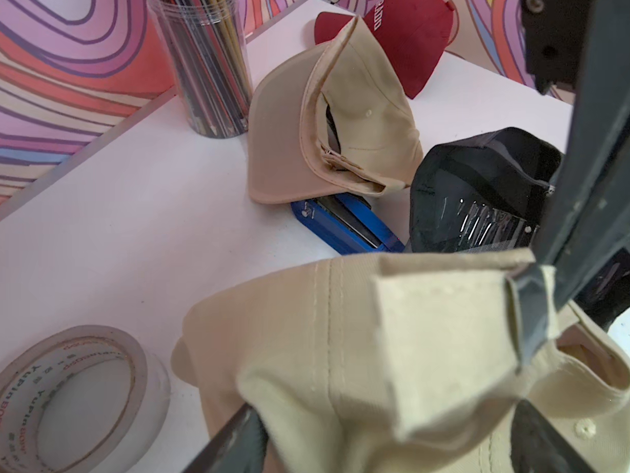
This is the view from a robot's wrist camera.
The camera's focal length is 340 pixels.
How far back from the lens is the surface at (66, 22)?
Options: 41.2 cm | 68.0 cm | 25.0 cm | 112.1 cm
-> 41.2 cm
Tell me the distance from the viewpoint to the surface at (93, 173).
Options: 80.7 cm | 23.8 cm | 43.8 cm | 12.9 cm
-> 43.8 cm
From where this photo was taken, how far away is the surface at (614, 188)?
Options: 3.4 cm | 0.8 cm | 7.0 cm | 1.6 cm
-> 7.0 cm
